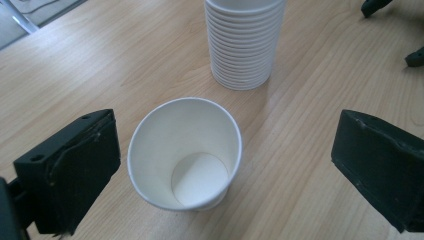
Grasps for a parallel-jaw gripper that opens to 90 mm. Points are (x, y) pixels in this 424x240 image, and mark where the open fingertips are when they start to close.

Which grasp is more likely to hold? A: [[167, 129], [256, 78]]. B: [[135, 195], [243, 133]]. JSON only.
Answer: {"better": "B", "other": "finger_hits_object"}

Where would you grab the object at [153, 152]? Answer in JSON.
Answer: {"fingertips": [[132, 189], [243, 132]]}

